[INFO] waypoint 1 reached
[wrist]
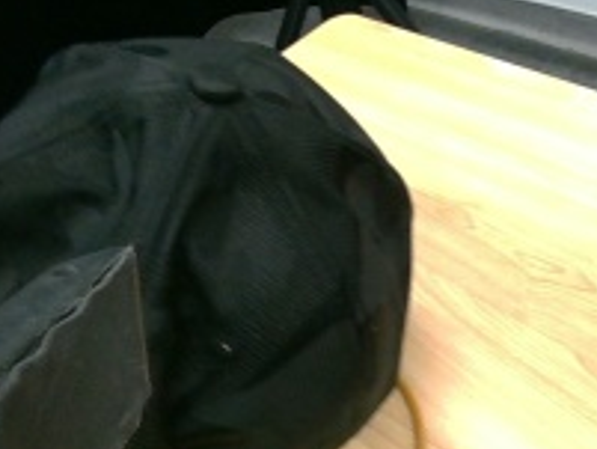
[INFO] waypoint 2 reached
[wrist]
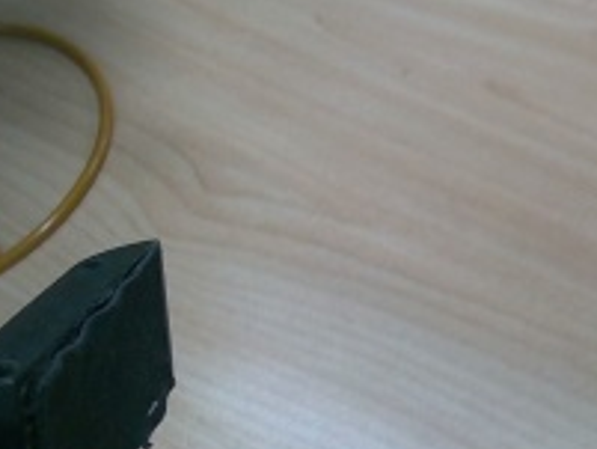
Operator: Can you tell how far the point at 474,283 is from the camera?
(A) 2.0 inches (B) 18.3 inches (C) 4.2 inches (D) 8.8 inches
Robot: D
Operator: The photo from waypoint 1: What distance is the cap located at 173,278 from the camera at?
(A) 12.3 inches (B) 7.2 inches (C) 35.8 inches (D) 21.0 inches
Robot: B
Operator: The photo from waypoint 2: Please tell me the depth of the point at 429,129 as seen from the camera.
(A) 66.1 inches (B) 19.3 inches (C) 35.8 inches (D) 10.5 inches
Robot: D
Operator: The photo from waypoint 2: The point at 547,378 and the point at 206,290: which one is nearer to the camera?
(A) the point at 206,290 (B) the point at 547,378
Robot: B
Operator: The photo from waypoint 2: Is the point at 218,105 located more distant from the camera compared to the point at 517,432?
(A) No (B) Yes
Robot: B
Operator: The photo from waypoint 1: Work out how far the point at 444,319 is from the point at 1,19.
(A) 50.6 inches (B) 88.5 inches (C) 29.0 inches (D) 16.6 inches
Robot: A
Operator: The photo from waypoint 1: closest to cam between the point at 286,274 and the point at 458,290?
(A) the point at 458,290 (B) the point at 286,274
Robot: B
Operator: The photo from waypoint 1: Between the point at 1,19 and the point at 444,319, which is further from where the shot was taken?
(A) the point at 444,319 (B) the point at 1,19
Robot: B
